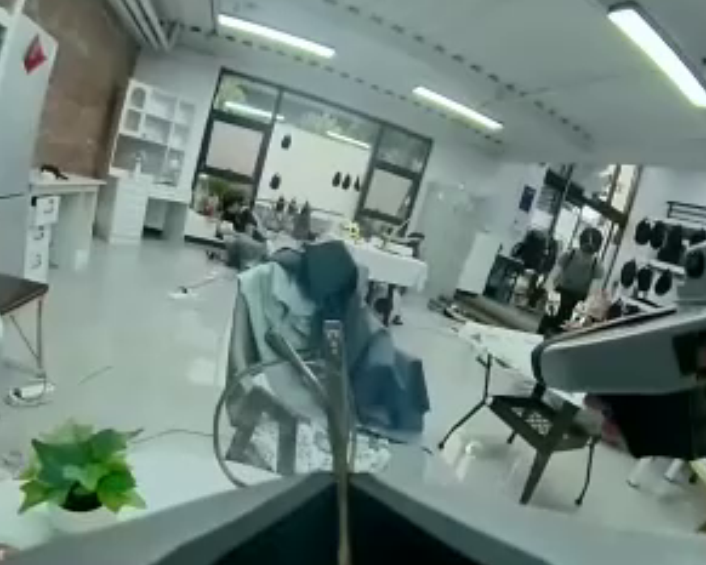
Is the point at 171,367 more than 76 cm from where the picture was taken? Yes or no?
Yes
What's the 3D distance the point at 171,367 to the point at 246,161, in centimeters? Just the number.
325.8
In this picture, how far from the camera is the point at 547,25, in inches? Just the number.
90.3
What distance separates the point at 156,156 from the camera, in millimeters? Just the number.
3930
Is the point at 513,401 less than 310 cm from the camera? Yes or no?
Yes
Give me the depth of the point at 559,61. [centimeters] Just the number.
271.2
